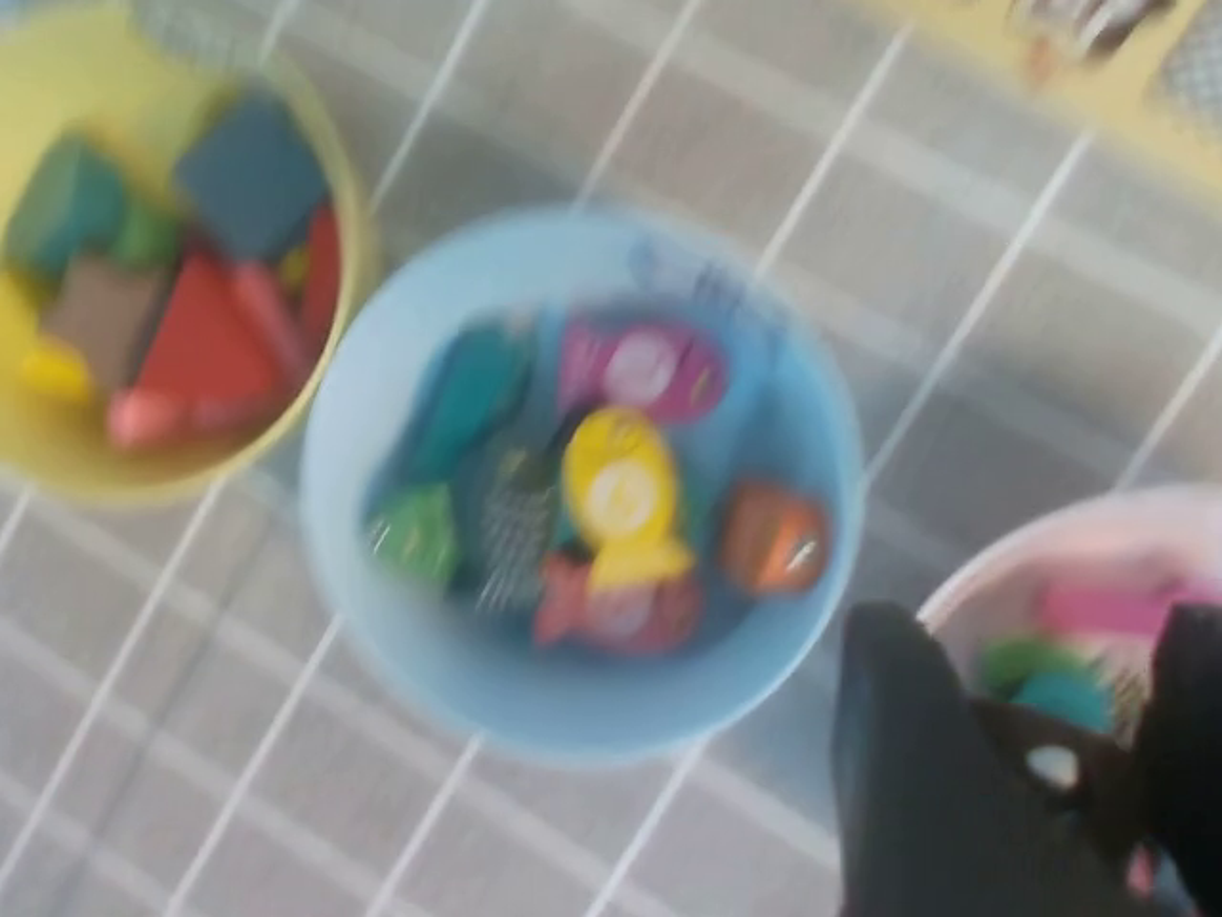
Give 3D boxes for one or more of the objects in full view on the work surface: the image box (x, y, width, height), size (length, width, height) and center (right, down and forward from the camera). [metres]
- blue bowl: [302, 208, 559, 556], [0.120, 0.117, 0.046], [-0.004, 0.007, 0.269] m

